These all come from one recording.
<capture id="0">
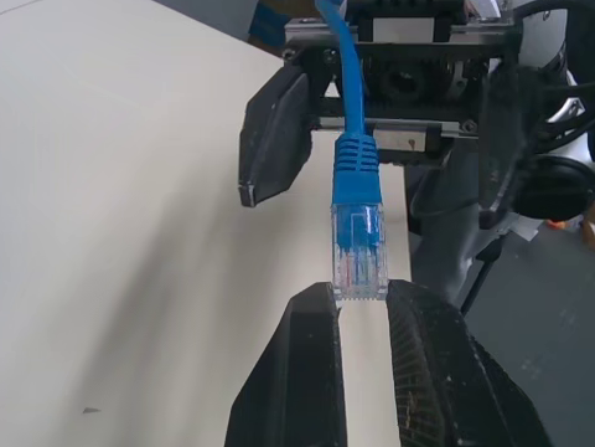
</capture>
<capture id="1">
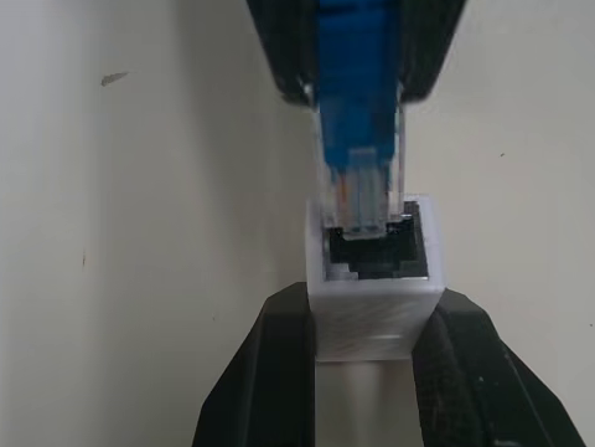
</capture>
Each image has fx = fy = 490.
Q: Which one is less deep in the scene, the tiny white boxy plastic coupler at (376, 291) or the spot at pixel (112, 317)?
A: The tiny white boxy plastic coupler at (376, 291).
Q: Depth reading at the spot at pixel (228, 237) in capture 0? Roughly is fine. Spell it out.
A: Twelve inches.
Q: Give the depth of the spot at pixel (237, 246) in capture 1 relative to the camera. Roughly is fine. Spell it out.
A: Four inches.
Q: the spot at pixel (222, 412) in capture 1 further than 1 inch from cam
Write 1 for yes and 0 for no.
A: 1
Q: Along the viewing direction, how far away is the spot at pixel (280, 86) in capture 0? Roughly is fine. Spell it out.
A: Six inches.
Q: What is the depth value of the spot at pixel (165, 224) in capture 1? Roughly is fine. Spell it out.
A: Five inches.
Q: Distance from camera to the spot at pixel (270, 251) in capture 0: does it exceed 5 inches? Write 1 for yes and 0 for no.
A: 1
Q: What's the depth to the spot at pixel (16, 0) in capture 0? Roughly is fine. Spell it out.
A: Eighteen inches.
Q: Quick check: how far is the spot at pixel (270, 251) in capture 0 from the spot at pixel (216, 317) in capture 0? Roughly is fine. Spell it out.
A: Three inches.
